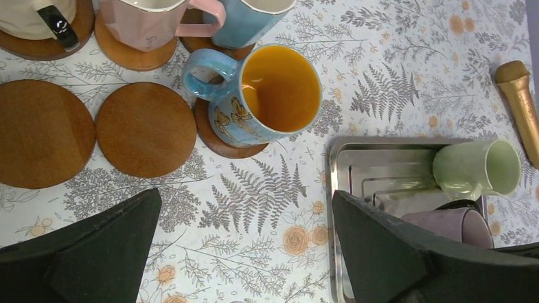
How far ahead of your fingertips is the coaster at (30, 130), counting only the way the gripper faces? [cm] 12.7 centimeters.
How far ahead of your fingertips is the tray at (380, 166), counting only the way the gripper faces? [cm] 21.1 centimeters.
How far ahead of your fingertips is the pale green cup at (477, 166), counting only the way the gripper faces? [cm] 19.2 centimeters.
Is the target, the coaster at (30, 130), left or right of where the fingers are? Left.
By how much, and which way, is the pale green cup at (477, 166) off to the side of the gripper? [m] Right: 0.344 meters.
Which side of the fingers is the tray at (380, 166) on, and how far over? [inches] Right: 8.2 inches.
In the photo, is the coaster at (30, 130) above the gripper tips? Yes.
